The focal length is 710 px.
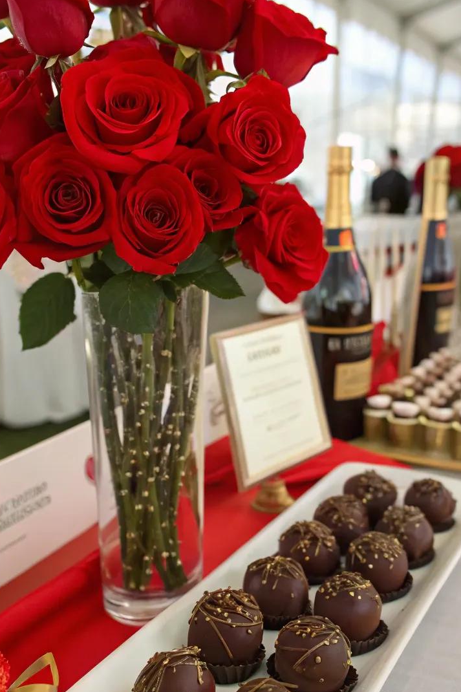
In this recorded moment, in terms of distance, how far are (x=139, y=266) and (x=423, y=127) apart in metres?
13.9

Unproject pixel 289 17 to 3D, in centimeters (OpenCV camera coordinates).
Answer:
(5, -26, 57)

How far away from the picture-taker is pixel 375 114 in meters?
10.7

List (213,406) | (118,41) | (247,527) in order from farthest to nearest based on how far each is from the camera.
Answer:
(213,406), (247,527), (118,41)

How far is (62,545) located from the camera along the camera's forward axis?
81 centimetres

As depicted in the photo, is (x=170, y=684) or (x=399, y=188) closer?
(x=170, y=684)

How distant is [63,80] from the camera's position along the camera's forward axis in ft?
1.58

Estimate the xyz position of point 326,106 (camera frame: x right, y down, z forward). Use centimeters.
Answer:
(121, -301, 899)

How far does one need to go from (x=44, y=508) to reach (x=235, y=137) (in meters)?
0.47

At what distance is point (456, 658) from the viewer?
624 millimetres

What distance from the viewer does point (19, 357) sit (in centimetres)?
327

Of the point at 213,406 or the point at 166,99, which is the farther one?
the point at 213,406

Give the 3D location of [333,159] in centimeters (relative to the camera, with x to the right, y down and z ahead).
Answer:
(16, -29, 110)

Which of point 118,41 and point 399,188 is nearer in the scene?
point 118,41

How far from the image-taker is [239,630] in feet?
1.78

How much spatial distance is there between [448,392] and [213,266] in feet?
2.35

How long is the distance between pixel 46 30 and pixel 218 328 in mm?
579

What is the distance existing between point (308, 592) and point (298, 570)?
0.07 ft

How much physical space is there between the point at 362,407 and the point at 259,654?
0.64 meters

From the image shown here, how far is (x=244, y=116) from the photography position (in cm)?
52

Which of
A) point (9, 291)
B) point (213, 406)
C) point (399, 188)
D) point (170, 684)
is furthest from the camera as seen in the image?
point (399, 188)

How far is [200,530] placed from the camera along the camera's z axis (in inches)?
27.5

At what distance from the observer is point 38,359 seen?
10.9 ft
